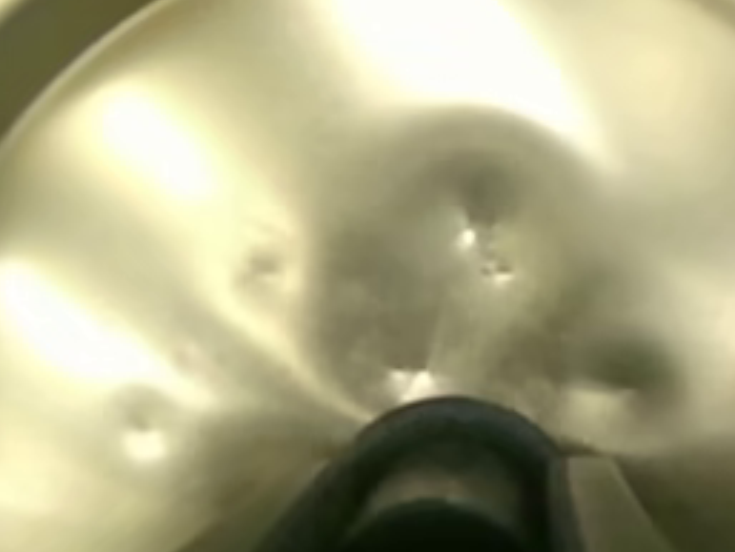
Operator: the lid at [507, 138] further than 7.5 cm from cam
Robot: yes
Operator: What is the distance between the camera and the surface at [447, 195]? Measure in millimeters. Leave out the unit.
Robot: 158
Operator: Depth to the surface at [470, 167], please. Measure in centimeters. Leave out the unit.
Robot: 15.8
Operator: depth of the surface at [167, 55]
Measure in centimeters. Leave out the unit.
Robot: 16.6
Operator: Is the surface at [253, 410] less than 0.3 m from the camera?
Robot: yes
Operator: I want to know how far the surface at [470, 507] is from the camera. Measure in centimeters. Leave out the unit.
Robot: 11.1
